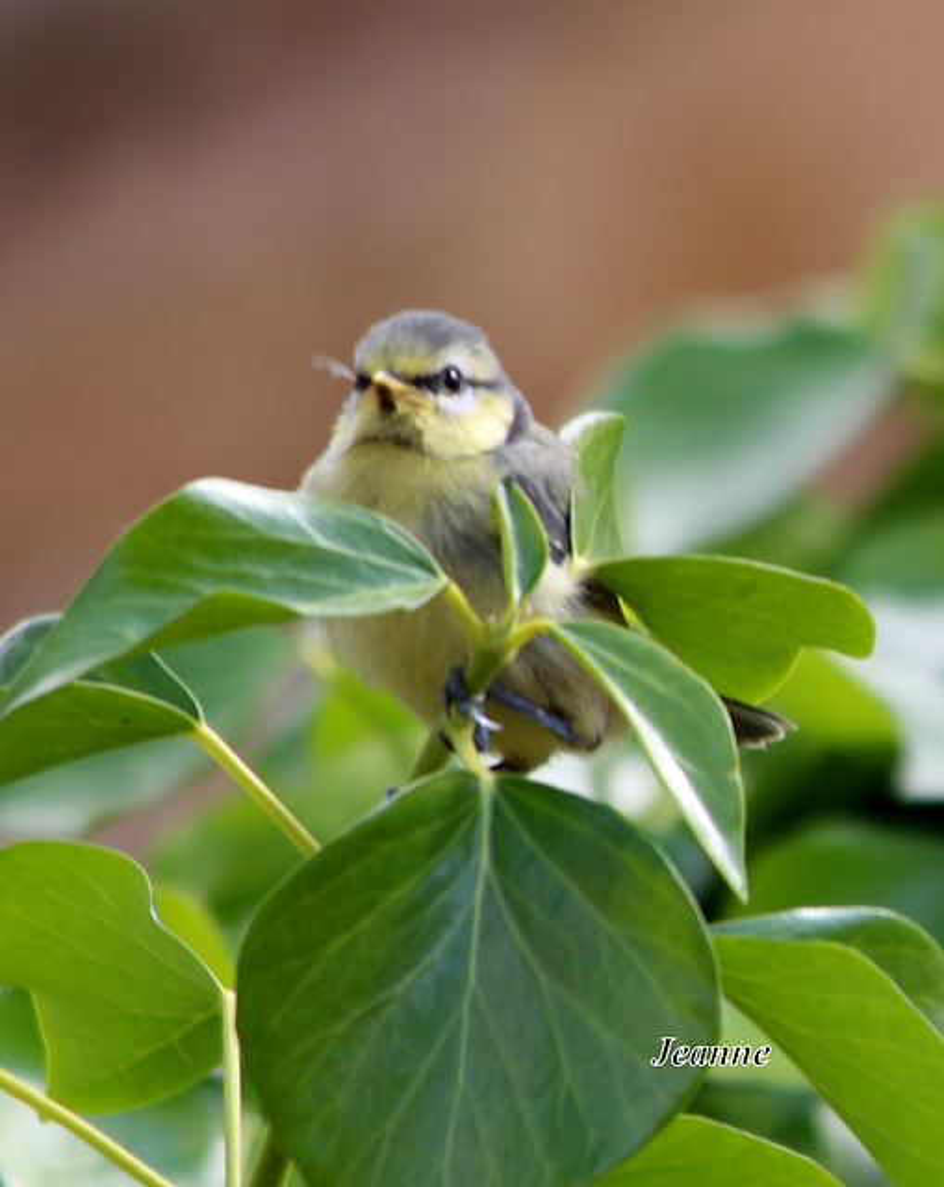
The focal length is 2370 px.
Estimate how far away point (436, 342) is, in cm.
33.0
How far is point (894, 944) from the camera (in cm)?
23.9
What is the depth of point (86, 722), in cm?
22.6
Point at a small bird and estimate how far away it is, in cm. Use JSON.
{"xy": [447, 505], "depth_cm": 29.6}
